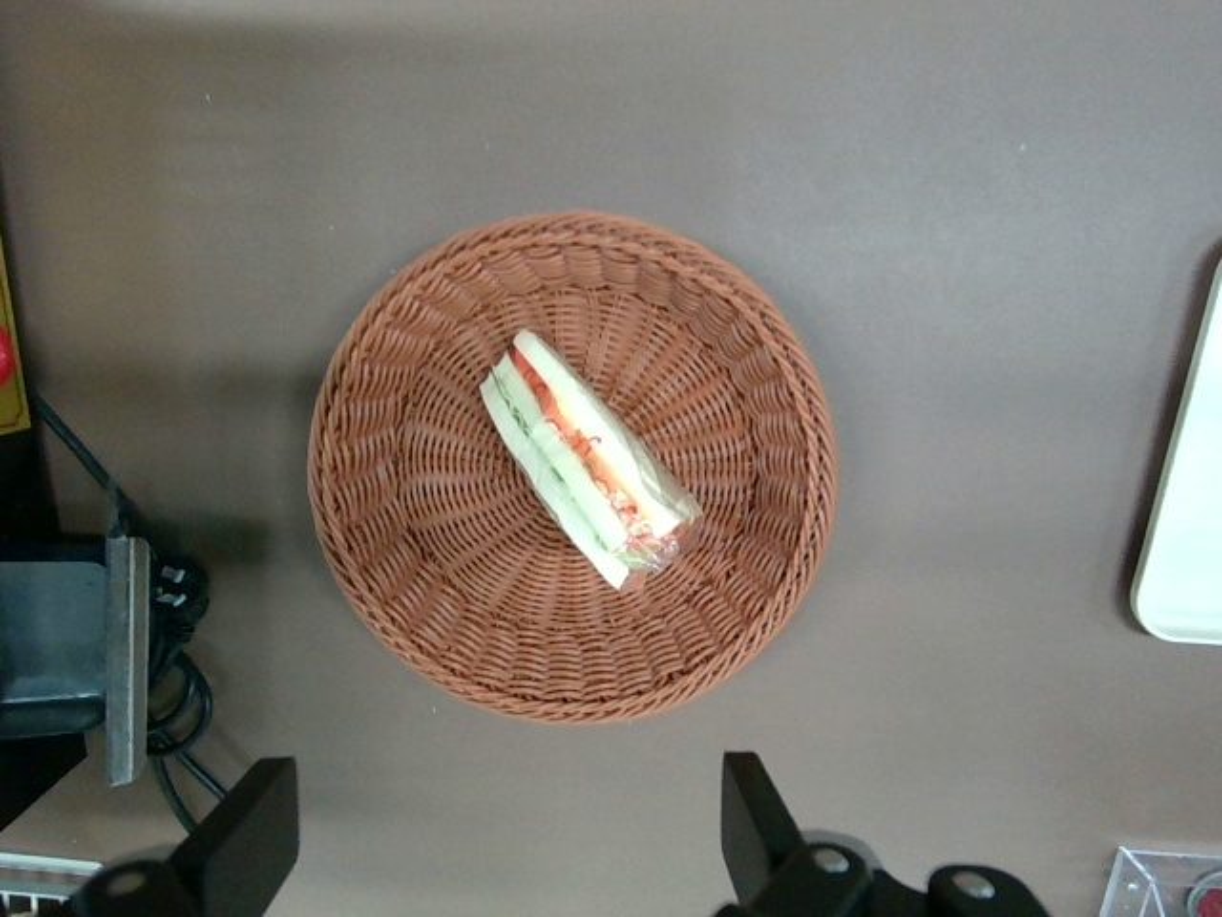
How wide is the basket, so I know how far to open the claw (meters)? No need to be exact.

0.29 metres.

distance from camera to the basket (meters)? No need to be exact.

0.44 metres.

